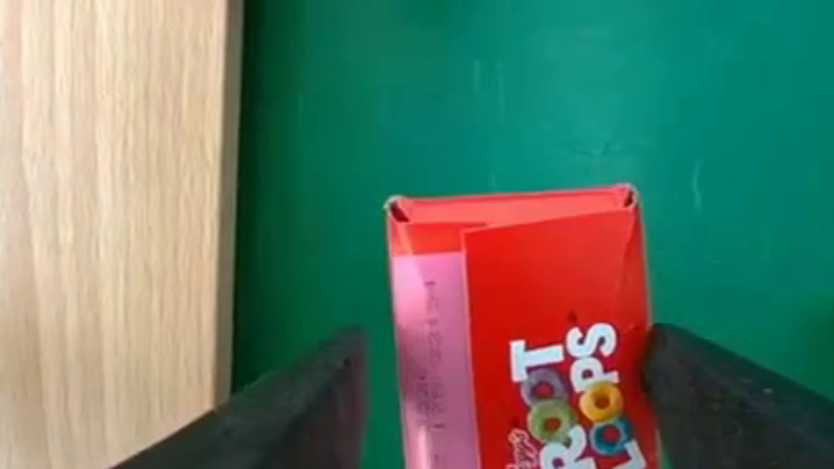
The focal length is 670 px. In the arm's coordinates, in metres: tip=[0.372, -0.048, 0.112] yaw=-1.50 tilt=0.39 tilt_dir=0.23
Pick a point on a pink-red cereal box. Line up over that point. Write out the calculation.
Pink-red cereal box: at (522, 400)
Where the gripper would land: (512, 355)
Gap right in the picture ~ 0.002 m
Gap up in the picture ~ -0.004 m
Picture right, in the arm's axes = (cos(yaw), sin(yaw)) = (cos(-1.50), sin(-1.50)) = (0.071, -0.997)
Picture up, in the arm's axes = (-sin(yaw), cos(yaw)) = (0.997, 0.071)
Move = gap right * picture right + gap up * picture up = 0.002 * (0.071, -0.997) + (-0.004) * (0.997, 0.071) = (-0.004, -0.002) m
New position = tip + move = (0.372, -0.048) + (-0.004, -0.002) = (0.368, -0.050) m
Distance to move = sqrt((-0.004)**2 + (-0.002)**2) = 0.004 m
Lined up before the move (within 0.02 m)? 0.004 < 0.02, so yes
